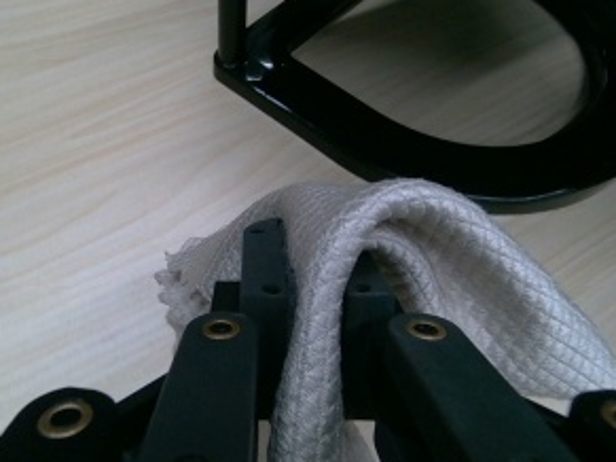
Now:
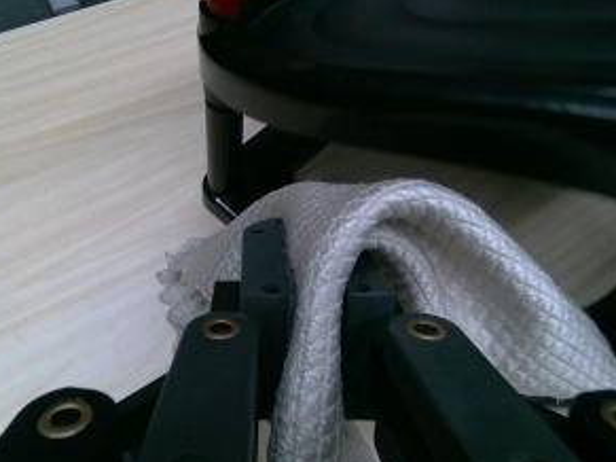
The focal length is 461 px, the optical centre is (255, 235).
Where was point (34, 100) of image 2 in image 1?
[74, 4]
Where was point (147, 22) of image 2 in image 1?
out of view
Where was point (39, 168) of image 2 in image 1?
[81, 53]
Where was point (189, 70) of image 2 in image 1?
out of view
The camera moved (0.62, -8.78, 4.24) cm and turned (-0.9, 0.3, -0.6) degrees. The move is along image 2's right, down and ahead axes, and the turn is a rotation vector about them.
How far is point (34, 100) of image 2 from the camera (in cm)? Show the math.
Same point in image 1: (74, 4)
Lens distortion: small
Without the rotation = (74, 4) rotated by (0.9, -0.3, 0.6) degrees = (72, -8)
Shift in y = -8 − 100 = -108 px
Pixels from centre = -8 − 235 = -243 px
Depth = (focal length × move down − pixels from centre × move ahead) ÷ shift = (461 × (-8.78) − (-243) × 4.24) ÷ (-108) = (-4047.58 − (-1030.32)) ÷ (-108) = -3017.26 ÷ (-108) = 27.9 cm
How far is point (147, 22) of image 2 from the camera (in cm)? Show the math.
Same point in image 1: out of view, so can't triangulate
Estimated depth ≈ 31.0 cm
